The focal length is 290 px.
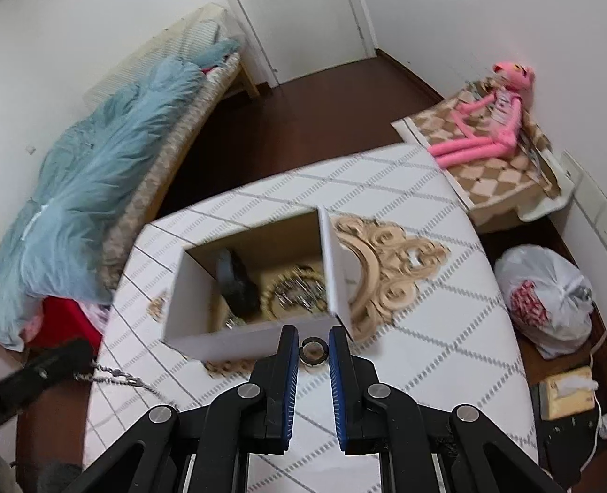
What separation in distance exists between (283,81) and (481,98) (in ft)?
6.284

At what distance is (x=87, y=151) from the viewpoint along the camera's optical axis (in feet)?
4.709

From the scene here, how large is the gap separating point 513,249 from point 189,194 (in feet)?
4.947

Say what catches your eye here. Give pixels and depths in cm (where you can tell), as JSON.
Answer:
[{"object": "black stand", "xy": [234, 286], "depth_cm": 29.6}, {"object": "plastic bag", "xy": [549, 298], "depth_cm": 41.0}, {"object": "pink plush toy", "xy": [513, 124], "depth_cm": 50.4}, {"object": "gold ornament", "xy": [389, 265], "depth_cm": 30.1}, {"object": "dark ring", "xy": [313, 349]}, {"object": "blue duvet", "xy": [94, 176], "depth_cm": 60.3}]

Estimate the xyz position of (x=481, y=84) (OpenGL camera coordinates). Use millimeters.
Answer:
(549, 518, -677)

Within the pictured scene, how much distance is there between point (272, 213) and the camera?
42.2cm

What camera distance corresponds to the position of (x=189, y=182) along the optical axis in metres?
1.593

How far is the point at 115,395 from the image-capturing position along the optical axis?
0.316 metres

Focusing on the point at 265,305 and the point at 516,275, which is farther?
the point at 516,275

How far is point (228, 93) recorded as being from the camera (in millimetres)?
2200

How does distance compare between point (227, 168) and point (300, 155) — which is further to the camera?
point (227, 168)

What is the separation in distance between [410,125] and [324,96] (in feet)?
3.648

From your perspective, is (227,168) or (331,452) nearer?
(331,452)

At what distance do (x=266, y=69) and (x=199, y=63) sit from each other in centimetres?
77.0

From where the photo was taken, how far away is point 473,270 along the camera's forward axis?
259 mm

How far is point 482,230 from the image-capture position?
0.650m

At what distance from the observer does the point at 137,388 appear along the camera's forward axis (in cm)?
31.3

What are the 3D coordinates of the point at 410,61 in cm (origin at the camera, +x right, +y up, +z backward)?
(62.0, 111.6, -138.6)
